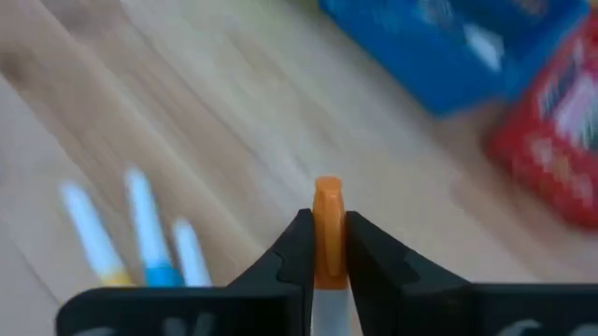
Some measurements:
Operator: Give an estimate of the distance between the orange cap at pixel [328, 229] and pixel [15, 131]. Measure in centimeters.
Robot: 18.2
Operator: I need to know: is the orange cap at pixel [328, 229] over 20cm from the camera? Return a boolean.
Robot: false
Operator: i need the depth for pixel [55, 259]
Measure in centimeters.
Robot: 14.8
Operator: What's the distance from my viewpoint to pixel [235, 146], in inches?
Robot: 7.1
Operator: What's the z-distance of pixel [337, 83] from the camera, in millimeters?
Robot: 207
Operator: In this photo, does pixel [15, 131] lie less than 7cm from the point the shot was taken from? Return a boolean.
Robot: false
